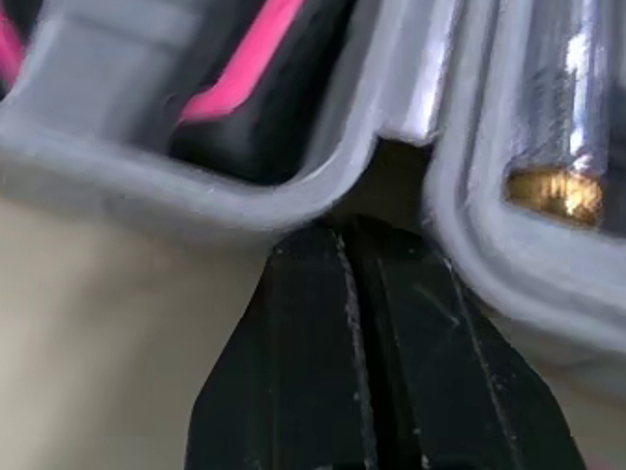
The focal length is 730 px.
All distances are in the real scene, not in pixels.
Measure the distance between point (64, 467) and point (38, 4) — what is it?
58 mm

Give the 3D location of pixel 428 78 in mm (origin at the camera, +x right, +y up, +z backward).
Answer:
(13, 18, -83)

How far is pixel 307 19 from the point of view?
8.7cm

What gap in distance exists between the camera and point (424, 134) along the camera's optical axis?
0.08 m

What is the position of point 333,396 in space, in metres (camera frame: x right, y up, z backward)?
(0.002, -0.013, -0.062)

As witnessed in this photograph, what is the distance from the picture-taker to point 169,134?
0.09 m

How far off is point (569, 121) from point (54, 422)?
7.4 cm

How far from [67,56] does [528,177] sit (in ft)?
0.19

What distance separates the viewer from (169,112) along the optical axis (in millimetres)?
92

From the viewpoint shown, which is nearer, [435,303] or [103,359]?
[435,303]

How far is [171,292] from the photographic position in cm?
9.7

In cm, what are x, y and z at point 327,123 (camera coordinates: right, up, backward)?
(0.2, 1.3, -8.3)

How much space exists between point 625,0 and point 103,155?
0.256ft

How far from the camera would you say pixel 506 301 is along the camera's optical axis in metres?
0.08

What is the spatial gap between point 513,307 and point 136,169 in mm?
43

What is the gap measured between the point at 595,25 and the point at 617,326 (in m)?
0.04

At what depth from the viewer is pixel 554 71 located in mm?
92

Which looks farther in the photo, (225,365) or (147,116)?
(147,116)

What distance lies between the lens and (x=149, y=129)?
9.1cm

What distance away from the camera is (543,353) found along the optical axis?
0.299 feet

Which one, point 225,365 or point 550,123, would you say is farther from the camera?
point 550,123
